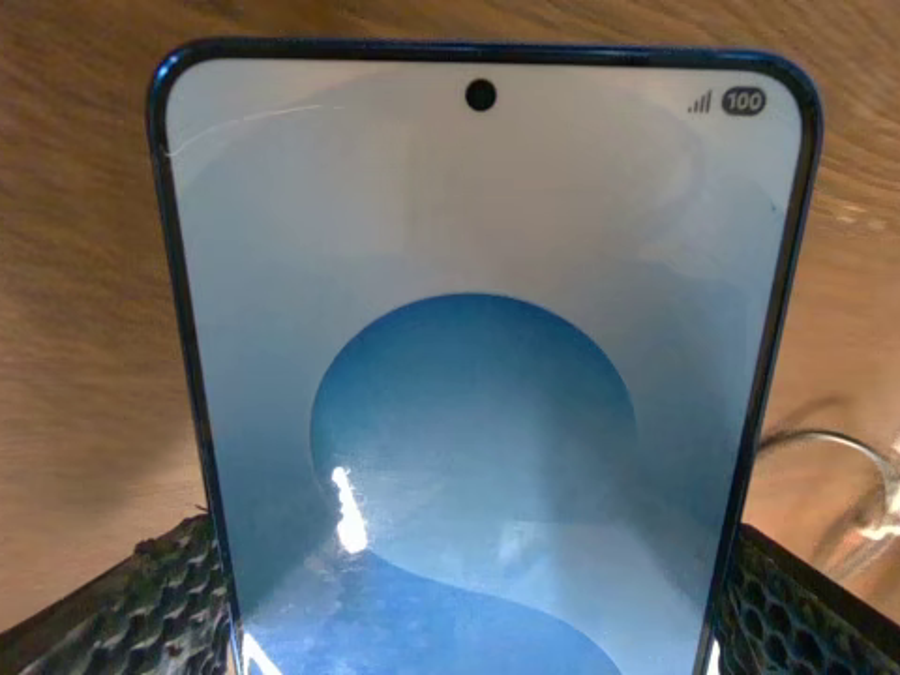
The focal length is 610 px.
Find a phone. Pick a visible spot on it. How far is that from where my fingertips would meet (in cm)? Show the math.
Where the fingertips would meet: at (479, 554), depth ≈ 9.5 cm
Phone: at (480, 224), depth ≈ 7.1 cm
Forward = object depth − fingertip depth = 7.1 − 9.5 = -2.4 cm
Right of the fingertips ≈ 0.0 cm
Down from the fingertips ≈ -4.7 cm
Total distance = √(forward² + right² + down²) = √((-2.4)² + 0.0² + (-4.7)²) = 5.3 cm
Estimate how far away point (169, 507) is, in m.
0.13
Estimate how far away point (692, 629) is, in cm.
9.5
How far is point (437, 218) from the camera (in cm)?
7.1
